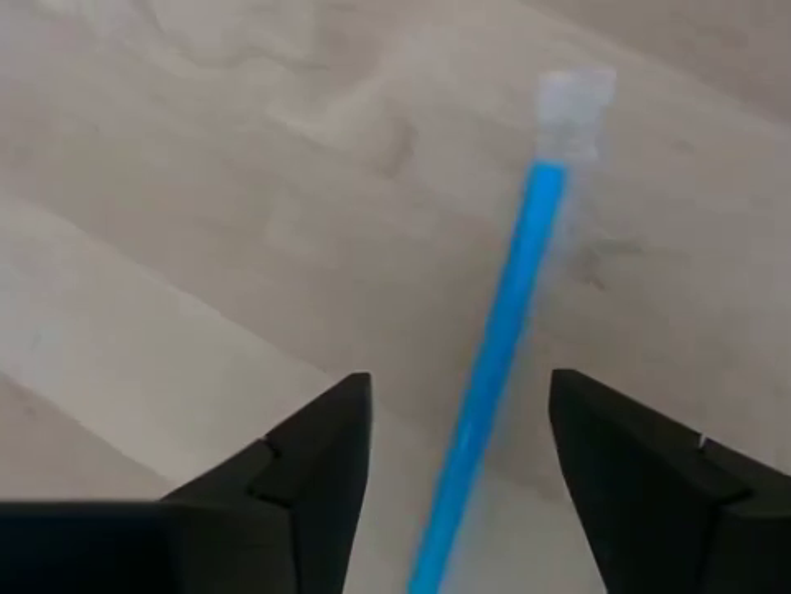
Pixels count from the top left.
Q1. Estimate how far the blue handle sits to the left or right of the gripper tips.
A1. 0.8 inches right

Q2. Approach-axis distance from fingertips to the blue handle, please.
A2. 1.1 inches

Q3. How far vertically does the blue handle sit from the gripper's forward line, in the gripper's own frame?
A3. 1.5 inches up

